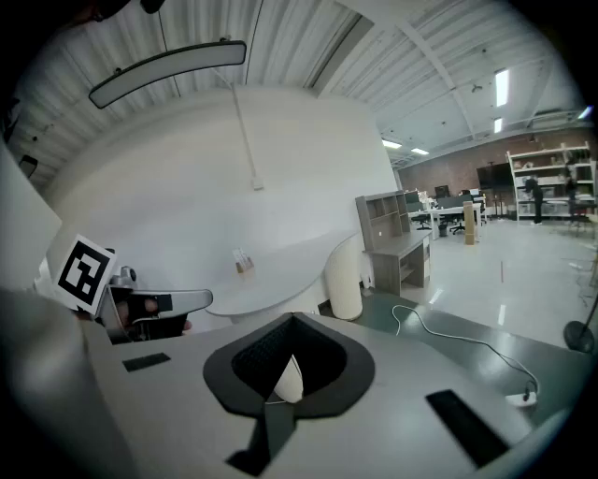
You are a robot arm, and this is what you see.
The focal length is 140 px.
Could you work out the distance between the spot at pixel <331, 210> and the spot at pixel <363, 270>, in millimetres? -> 804 mm
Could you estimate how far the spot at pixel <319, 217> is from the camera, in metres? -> 1.303 m
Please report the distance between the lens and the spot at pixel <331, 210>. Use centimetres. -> 135.0 cm
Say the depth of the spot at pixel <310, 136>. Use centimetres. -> 125.3 cm
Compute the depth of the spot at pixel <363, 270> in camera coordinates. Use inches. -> 60.7 in
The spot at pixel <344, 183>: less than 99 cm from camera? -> No
